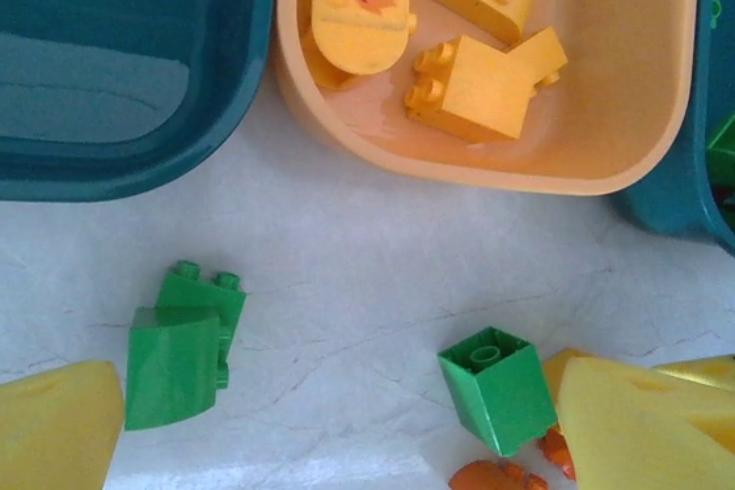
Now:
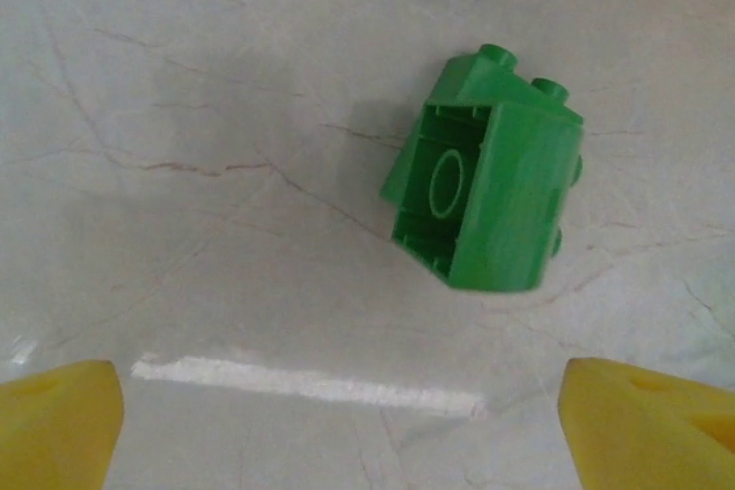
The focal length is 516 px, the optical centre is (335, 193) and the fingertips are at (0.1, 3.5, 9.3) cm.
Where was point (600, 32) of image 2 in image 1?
[265, 228]
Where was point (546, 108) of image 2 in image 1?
[211, 299]
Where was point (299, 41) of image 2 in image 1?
[64, 279]
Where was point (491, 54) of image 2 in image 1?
[178, 270]
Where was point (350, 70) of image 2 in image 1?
[101, 289]
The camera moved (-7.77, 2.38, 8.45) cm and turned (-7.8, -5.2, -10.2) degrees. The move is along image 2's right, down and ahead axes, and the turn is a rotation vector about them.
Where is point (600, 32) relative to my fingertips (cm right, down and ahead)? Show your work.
In image 1: (265, 228)
Lens distortion: small
Corrected for the turn = (265, 228) rotated by (7.8, 5.2, 10.2) degrees = (313, 149)
Disparity in x = 313 - 600 = -287 px
Pixels from centre = 313 - 335 = -22 px
Depth = (focal length * move right - pixels from centre * move ahead) / disparity = (516 * (-7.77) - (-22) * 8.45) / (-287) = (-4009.32 - (-185.9)) / (-287) = -3823.42 / (-287) = 13.3 cm
Right of the camera = (x - centre x) * depth / focal length = (600 - 335) * 13.3 / 516 = 6.8 cm
Down from the camera = (y - centre y) * depth / focal length = (32 - 193) * 13.3 / 516 = -4.1 cm
From the fingertips = (right, down, depth) - fingertips = (6.8, -4.1, 13.3) - (0.1, 3.5, 9.3) = (6.7, -7.6, 4.0) cm
Is that point where the fingertips would close? no
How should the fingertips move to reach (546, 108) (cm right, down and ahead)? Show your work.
In image 1: (211, 299)
Lens distortion: small
Corrected for the turn = (211, 299) rotated by (7.8, 5.2, 10.2) degrees = (251, 208)
Disparity in x = 251 - 546 = -295 px
Pixels from centre = 251 - 335 = -84 px
Depth = (focal length * move right - pixels from centre * move ahead) / disparity = (516 * (-7.77) - (-84) * 8.45) / (-295) = (-4009.32 - (-709.8)) / (-295) = -3299.52 / (-295) = 11.2 cm
Right of the camera = (x - centre x) * depth / focal length = (546 - 335) * 11.2 / 516 = 4.6 cm
Down from the camera = (y - centre y) * depth / focal length = (108 - 193) * 11.2 / 516 = -1.8 cm
From the fingertips = (right, down, depth) - fingertips = (4.6, -1.8, 11.2) - (0.1, 3.5, 9.3) = (4.5, -5.3, 1.9) cm
Is that point where the fingertips would close? no
